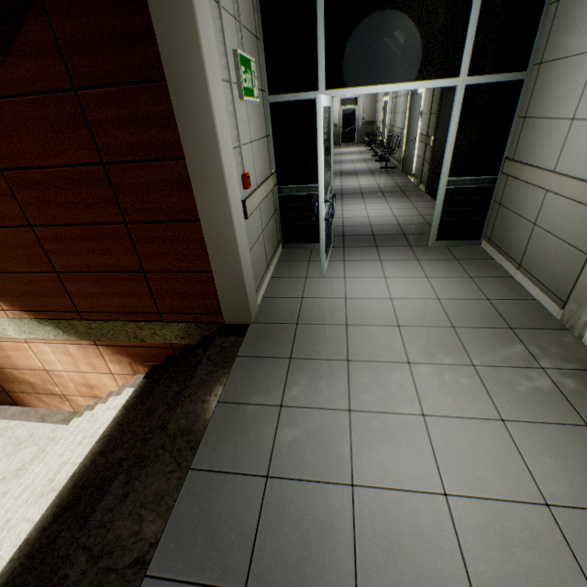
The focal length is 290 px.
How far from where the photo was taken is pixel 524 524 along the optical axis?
1.48 meters

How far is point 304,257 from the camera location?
4406 mm

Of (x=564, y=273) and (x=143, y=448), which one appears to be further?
(x=564, y=273)

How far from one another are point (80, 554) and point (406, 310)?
10.0 feet

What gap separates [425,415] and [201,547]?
1547 millimetres

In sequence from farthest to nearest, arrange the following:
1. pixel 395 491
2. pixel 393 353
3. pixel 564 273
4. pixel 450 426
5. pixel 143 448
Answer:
pixel 564 273
pixel 393 353
pixel 143 448
pixel 450 426
pixel 395 491

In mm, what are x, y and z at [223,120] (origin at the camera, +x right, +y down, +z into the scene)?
(-540, -1330, 2258)

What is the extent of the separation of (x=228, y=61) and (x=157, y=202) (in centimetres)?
127

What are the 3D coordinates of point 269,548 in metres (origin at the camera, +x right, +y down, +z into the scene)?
(-0.12, 1.27, 1.46)

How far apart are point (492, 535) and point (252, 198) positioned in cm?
299

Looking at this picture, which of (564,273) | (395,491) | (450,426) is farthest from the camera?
(564,273)

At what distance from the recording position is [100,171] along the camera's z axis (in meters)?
2.45

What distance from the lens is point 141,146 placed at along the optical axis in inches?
90.7

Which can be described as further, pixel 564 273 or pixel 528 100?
pixel 528 100

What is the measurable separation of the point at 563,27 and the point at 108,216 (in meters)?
4.60

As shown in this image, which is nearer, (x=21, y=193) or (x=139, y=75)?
(x=139, y=75)

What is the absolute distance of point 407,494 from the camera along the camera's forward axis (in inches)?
63.9

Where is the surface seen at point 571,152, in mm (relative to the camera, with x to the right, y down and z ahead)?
(2523, -1276, 2660)

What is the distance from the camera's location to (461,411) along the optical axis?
80.1 inches

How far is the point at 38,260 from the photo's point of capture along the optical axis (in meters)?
3.03

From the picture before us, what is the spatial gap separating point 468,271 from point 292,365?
2.64 meters

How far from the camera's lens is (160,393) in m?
2.81

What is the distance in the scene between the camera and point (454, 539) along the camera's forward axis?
144 centimetres
